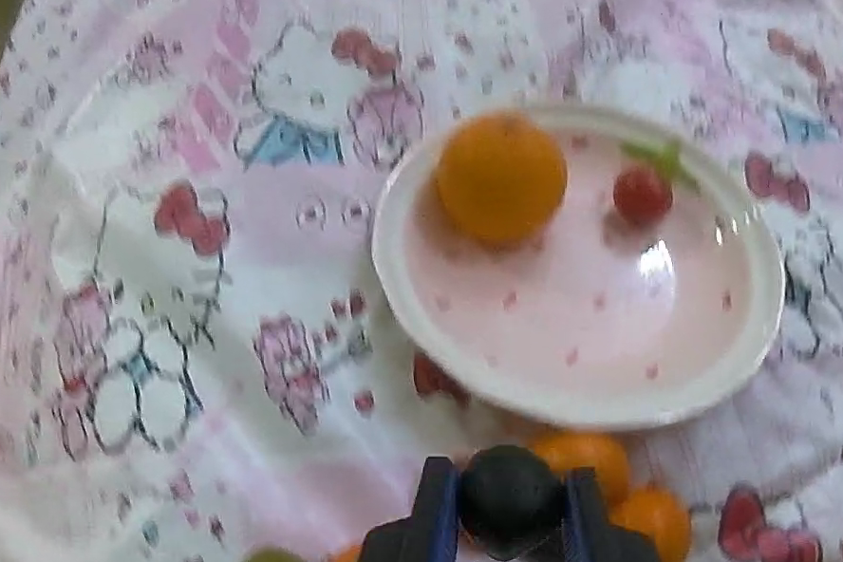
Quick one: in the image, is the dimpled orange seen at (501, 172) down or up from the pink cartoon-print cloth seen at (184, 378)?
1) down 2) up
2
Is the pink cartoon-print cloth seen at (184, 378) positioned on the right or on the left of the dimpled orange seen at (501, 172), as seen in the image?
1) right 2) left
2
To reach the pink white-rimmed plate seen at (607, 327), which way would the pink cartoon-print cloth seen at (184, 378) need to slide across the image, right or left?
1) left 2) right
2
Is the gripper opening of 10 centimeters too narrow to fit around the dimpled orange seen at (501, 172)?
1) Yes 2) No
2
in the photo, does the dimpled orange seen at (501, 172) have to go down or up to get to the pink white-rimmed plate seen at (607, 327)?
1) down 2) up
1
